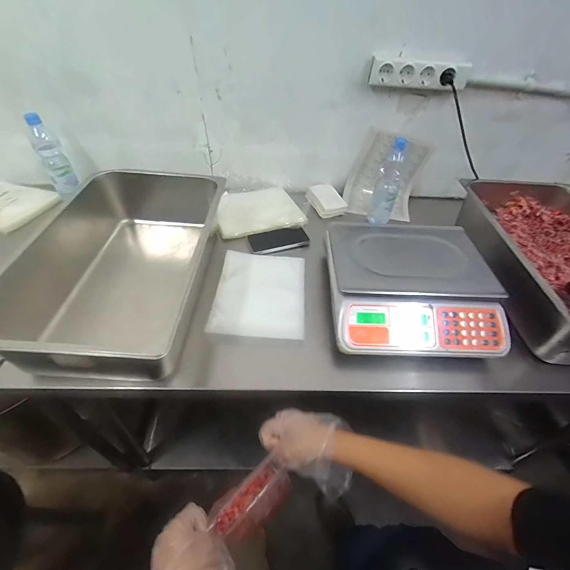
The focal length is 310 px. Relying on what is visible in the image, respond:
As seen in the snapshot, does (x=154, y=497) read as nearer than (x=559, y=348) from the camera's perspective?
No

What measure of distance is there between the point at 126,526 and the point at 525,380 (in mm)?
1298

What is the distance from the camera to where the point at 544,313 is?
21.66 inches

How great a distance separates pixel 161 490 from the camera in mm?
1147

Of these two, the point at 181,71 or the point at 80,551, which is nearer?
the point at 181,71

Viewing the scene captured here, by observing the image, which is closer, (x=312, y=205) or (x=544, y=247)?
(x=544, y=247)

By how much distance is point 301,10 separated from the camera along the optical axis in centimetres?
64.8

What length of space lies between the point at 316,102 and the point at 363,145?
0.577 ft

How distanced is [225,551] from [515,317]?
0.600 meters

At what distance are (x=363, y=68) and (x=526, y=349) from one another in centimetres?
68.2

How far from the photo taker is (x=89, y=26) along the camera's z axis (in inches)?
26.47

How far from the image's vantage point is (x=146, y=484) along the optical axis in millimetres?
1148

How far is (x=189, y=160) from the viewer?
0.899 m

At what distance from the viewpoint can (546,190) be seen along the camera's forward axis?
720 millimetres

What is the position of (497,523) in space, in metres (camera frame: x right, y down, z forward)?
(0.199, 0.223, 0.290)

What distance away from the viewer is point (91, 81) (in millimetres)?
758

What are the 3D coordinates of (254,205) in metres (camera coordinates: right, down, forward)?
(-0.092, -0.238, 0.924)

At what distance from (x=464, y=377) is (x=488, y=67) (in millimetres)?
614

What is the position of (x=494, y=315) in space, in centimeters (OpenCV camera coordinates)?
(37.8, 5.6, 56.1)

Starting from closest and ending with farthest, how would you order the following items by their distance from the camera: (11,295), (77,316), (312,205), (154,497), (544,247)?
1. (11,295)
2. (77,316)
3. (544,247)
4. (312,205)
5. (154,497)

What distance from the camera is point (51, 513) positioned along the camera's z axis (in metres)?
1.022

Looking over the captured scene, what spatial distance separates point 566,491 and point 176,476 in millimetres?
1303

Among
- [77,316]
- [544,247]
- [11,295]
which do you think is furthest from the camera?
[544,247]
